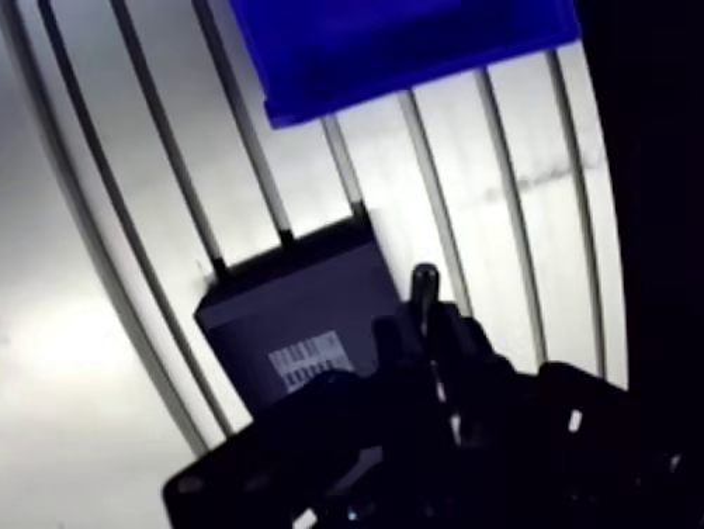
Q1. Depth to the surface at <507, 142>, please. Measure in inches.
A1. ~13.0 in

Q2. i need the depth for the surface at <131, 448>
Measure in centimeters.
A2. ~39.8 cm

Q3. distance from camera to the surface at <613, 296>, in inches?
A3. ~14.7 in

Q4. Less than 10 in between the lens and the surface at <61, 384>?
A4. no

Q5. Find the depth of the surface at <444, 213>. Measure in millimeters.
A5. ~354 mm

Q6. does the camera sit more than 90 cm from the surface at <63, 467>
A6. no

